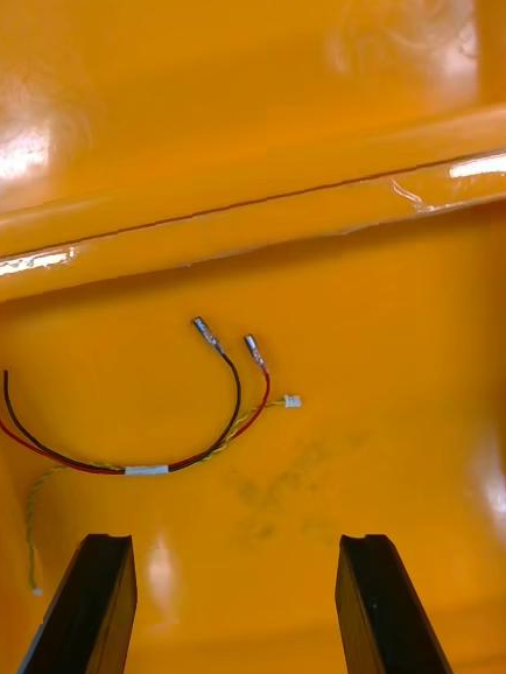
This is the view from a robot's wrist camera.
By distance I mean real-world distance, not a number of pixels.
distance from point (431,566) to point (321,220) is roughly 219 mm
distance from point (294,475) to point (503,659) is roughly 173 mm
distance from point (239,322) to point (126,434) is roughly 88 mm
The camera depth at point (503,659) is 281 mm.
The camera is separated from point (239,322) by 237 mm.
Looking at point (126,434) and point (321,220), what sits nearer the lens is point (321,220).
